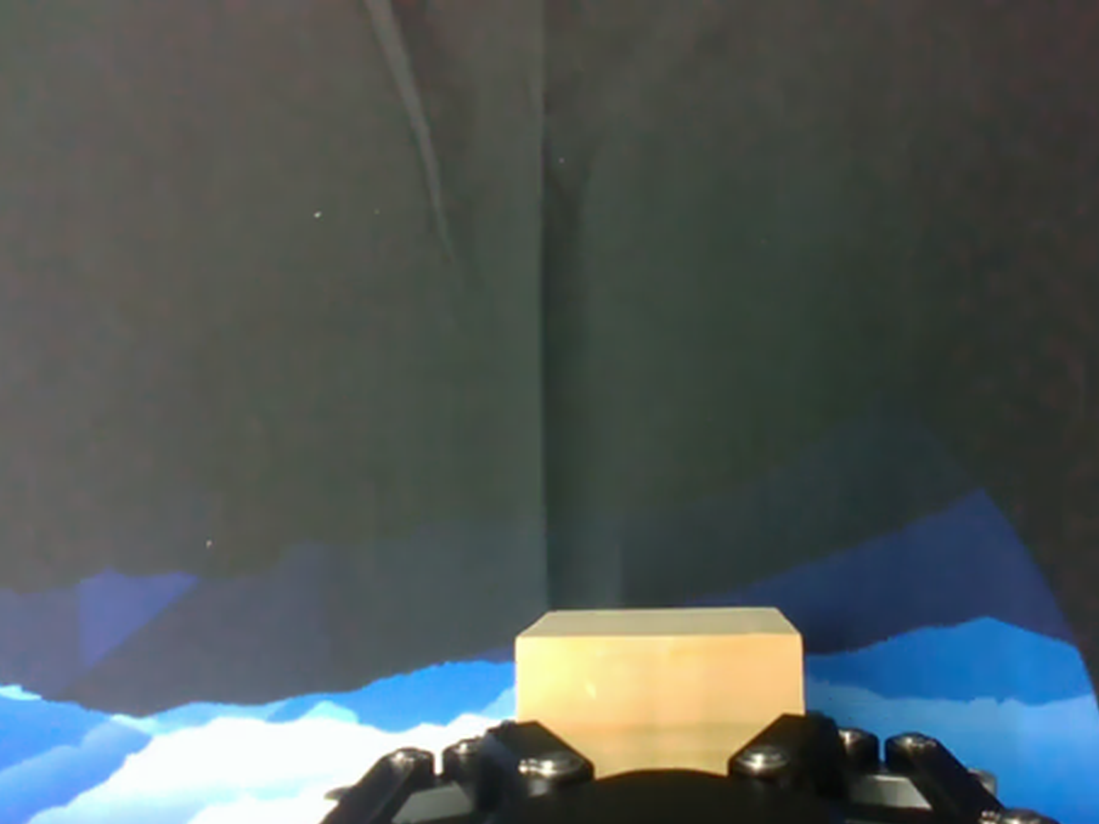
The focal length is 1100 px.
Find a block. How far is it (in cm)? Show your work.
Pixel: (655, 684)
Endpoints: (516, 694), (801, 688)
Apparent size = sqrt((801 - 516)^2 + (694 - 688)^2) = 285 px
True size: about 4.2 cm
Depth = focal length * true size / apparent size = 1100 * 4.2 / 285 = 16.2 cm
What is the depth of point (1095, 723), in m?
0.305
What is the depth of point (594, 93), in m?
0.326
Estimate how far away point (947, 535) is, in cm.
31.1
